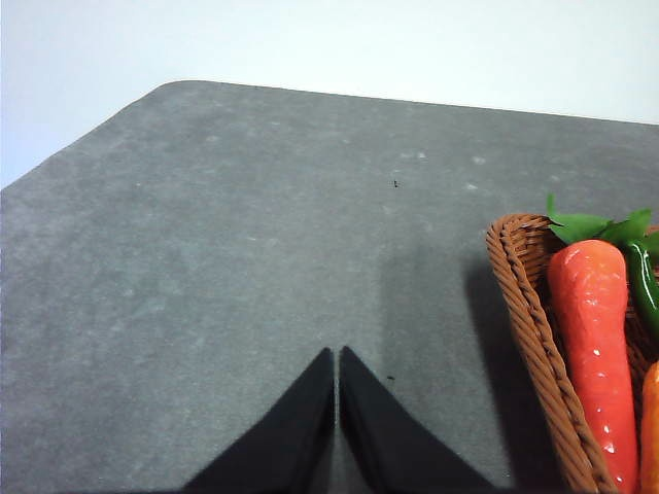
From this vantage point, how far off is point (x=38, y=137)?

I'd say 786 millimeters.

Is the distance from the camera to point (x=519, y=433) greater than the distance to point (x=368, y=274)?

No

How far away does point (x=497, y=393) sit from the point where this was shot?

Somewhere near 270 millimeters.

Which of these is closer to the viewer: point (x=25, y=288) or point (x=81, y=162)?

Closer: point (x=25, y=288)

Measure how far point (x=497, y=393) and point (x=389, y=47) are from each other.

Somewhere around 552 millimeters.

